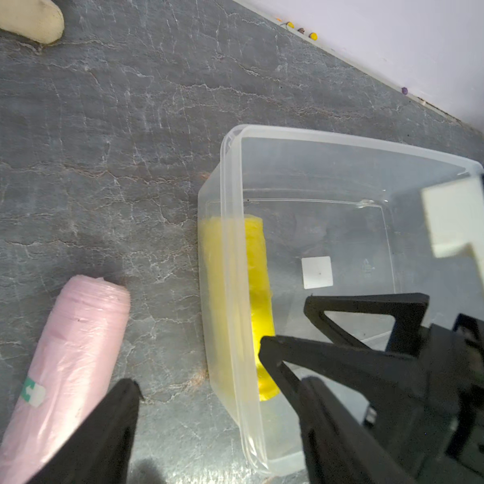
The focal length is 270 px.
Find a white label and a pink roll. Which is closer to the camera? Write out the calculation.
White label: at (317, 272), depth ≈ 29.4 cm
Pink roll: at (71, 369), depth ≈ 15.5 cm
Depths: 15.5 < 29.4
Answer: pink roll
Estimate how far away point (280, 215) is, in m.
0.286
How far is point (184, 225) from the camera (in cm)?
24.3
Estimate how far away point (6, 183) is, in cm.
19.4
